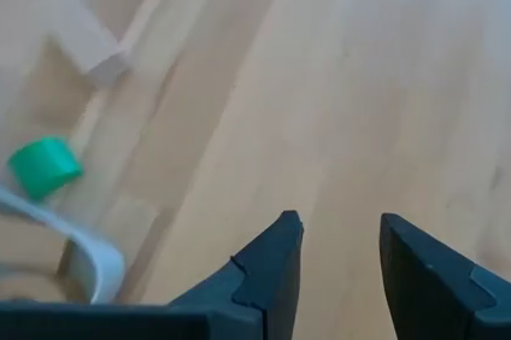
Q: Would moving the gripper right in the camera's view bring it closer to the wood block at x=1, y=244?
A: No.
Q: With 12 o'clock as straight ahead, which is closer to the direction of the green block at x=43, y=165 for a viewer at the camera looking where it looks: 3 o'clock or 9 o'clock?
A: 9 o'clock.
Q: Sweeping a ruler's edge top-to-bottom across the picture, which object does it meet first, the wood block at x=1, y=244 or the green block at x=43, y=165?
A: The green block.
Q: To tow the green block at x=43, y=165 toward the nearer side edge of the picture, do you pull it right?
A: No.
